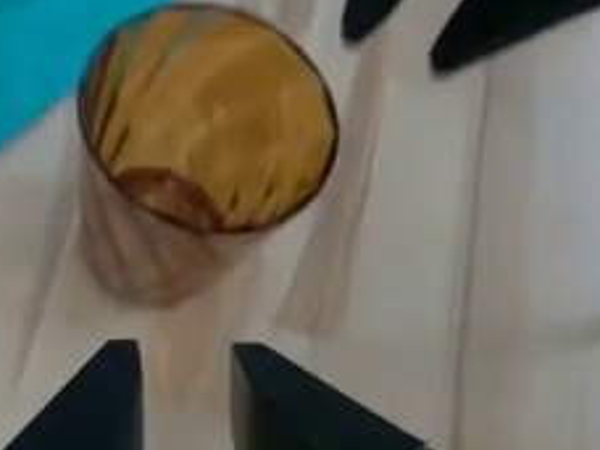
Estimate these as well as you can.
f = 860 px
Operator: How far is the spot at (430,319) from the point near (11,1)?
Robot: It comes to 24.8cm.
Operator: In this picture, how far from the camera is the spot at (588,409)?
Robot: Somewhere near 42.2cm.
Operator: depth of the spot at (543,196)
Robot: I'd say 46.7cm.
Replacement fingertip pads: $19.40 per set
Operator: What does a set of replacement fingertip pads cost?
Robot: $19.40 per set
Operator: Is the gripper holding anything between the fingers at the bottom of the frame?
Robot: No, nothing between them.
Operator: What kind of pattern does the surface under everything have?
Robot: It's pale with light brown streaks and lines, like wood grain or planks.
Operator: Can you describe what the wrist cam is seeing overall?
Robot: A round cup-like container with a yellow-orange interior or contents sits on a pale, wood-look surface, seen from above at an angle. Dark gripper fingers come in from the bottom edge, and two more dark pointed shapes show at the top right. There's a bright blue-teal area in the top left corner, and the image is fairly blurry.
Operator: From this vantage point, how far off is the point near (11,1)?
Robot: Approximately 39.1cm.
